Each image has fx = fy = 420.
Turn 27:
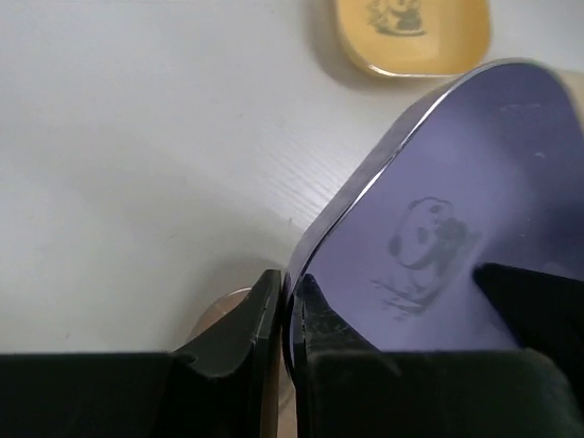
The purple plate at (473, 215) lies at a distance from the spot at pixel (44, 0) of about 32.9 centimetres.
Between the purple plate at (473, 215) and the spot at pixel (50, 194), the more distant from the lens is the spot at pixel (50, 194).
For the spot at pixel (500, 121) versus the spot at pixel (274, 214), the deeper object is the spot at pixel (274, 214).
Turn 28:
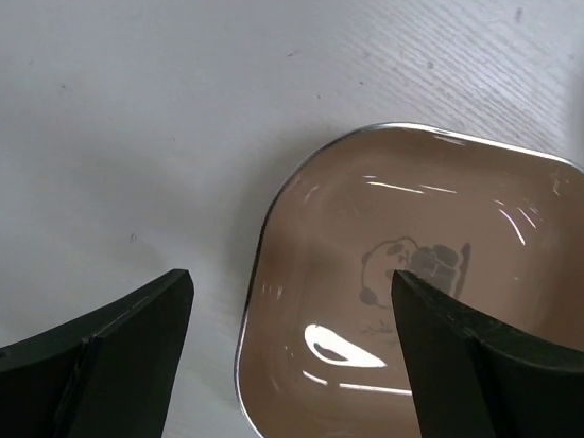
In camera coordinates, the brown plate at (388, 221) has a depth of 17.9 centimetres.
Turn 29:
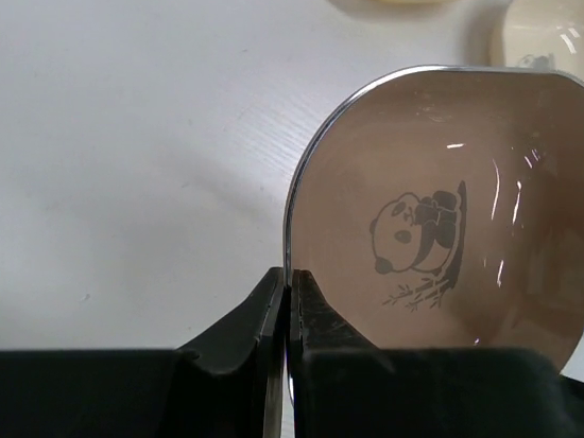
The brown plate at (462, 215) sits 18.1 centimetres from the camera.
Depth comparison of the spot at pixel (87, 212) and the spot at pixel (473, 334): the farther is the spot at pixel (87, 212).
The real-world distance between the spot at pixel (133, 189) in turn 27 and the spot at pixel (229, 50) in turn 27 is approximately 13.4 centimetres.
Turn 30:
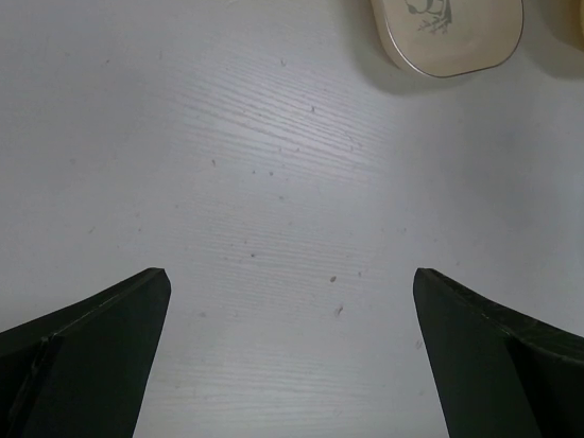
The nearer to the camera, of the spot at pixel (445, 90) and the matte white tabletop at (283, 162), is the matte white tabletop at (283, 162).
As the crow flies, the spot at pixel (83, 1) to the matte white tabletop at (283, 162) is 16.4 centimetres.
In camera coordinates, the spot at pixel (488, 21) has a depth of 37.9 centimetres.
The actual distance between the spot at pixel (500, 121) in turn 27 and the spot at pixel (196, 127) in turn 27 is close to 22.5 centimetres.
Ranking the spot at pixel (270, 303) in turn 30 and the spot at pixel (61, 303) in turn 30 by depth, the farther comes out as the spot at pixel (270, 303) in turn 30.
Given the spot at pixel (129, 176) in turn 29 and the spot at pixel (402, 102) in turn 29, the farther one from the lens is the spot at pixel (129, 176) in turn 29.
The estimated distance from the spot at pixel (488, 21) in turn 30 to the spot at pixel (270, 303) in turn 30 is 32.1 centimetres.
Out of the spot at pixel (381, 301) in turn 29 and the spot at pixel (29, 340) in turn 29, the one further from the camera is the spot at pixel (29, 340) in turn 29.
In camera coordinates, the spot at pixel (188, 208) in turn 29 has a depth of 29.7 centimetres.
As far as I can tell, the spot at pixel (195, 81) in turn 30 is 29.2 centimetres from the camera.
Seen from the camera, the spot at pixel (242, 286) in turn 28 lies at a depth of 18.3 centimetres.
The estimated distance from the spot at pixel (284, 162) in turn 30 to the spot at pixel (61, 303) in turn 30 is 17.9 centimetres.
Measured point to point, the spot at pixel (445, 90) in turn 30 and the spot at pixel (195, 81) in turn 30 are 21.7 centimetres apart.
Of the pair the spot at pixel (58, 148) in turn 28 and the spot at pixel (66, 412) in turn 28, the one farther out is the spot at pixel (58, 148) in turn 28.
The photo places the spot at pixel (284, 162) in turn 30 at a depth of 31.7 centimetres.
